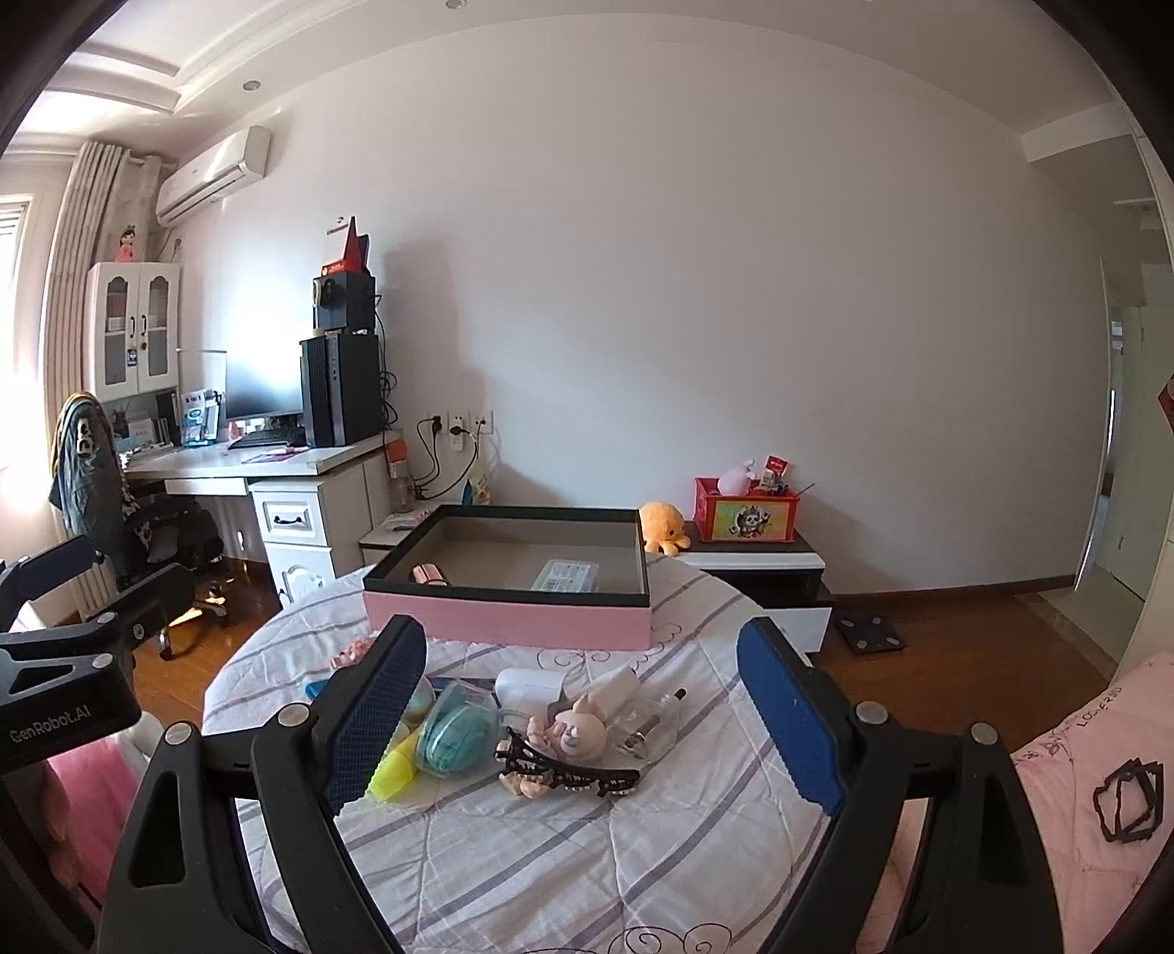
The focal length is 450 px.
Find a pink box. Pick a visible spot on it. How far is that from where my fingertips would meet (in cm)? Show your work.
Where the fingertips would meet: at (582, 627), depth ≈ 12.9 cm
Pink box: at (491, 555), depth ≈ 59.6 cm
Ahead = object depth − fingertip depth = 59.6 − 12.9 = 46.7 cm
Right of the fingertips ≈ -11.8 cm
Down from the fingertips ≈ 3.3 cm
Straight-line distance = √(ahead² + right² + down²) = √(46.7² + (-11.8)² + 3.3²) = 48.3 cm
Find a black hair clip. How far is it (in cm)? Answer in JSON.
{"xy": [532, 773], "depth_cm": 23.7}
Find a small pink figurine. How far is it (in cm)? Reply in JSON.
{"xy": [735, 481], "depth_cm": 142.9}
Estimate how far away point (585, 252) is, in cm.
141.4
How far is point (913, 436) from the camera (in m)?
1.473
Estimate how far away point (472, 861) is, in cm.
19.2
